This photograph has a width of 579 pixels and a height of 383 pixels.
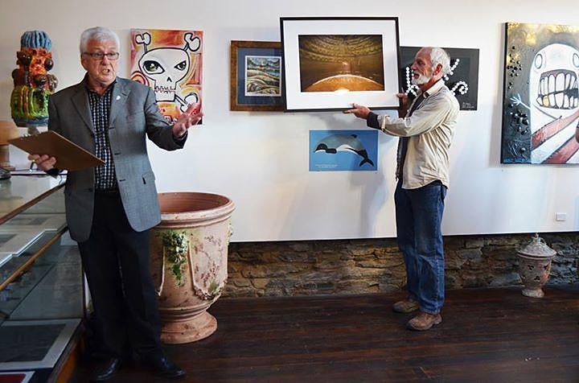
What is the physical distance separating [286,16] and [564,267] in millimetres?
2728

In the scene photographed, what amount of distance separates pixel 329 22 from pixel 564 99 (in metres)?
1.74

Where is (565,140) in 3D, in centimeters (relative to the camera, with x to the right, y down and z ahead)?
(193, -36, 358)

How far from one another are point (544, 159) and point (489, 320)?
1226mm

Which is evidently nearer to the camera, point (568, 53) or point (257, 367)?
point (257, 367)

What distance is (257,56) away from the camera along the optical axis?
321 centimetres

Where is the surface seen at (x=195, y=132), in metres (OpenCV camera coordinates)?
(-0.59, -0.37, 3.22)

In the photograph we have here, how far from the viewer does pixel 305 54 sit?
313 centimetres

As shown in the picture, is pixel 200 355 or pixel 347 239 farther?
pixel 347 239

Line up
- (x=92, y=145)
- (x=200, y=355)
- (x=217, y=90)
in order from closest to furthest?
(x=92, y=145), (x=200, y=355), (x=217, y=90)

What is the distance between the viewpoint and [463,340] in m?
2.89

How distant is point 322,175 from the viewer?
3383mm

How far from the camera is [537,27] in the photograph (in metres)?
3.45

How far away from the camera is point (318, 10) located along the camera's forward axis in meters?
3.24

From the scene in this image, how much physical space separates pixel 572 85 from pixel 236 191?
241cm

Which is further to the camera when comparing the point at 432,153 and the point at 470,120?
the point at 470,120

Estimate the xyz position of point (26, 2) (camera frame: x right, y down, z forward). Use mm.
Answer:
(-1521, -1093, 2961)

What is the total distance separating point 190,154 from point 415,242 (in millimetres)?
1491

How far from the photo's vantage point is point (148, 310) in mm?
2416

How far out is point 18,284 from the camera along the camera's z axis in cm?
211

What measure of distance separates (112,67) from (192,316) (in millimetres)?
1429

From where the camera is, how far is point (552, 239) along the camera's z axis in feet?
12.4

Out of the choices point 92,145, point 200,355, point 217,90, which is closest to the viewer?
point 92,145
